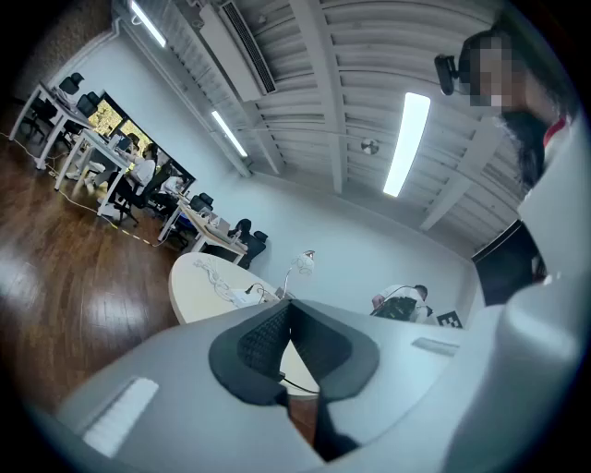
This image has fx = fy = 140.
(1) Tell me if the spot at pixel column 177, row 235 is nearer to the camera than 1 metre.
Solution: no
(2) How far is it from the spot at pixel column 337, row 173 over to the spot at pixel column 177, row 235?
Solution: That's roughly 3.15 metres.
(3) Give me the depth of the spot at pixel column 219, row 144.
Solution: It's about 3.04 metres away.
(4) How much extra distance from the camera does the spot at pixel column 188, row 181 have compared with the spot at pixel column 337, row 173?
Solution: The spot at pixel column 188, row 181 is farther by 0.79 metres.
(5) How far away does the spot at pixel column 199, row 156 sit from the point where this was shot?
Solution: About 3.03 metres from the camera.
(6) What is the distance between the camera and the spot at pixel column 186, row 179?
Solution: Estimated at 2.99 metres.
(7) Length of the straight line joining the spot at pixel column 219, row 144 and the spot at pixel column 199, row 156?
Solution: Looks like 0.62 metres.
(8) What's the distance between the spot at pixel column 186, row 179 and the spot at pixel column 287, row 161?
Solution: Estimated: 2.68 metres.
